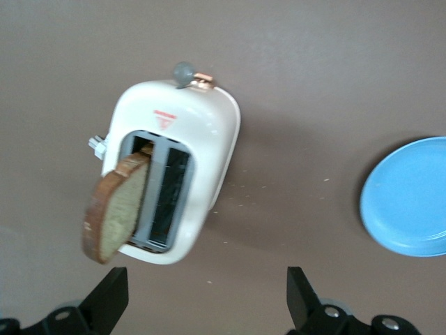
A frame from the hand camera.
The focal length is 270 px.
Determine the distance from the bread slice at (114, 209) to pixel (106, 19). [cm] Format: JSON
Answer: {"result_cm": 32.4}
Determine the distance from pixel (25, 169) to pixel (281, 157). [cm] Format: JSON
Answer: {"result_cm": 49.0}
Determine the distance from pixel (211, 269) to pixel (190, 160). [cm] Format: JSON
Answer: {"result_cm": 31.6}
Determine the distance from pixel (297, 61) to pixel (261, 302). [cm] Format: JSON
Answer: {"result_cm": 45.3}
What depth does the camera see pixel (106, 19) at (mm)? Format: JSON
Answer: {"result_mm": 417}
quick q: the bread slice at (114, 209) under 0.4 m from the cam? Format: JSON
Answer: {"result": true}
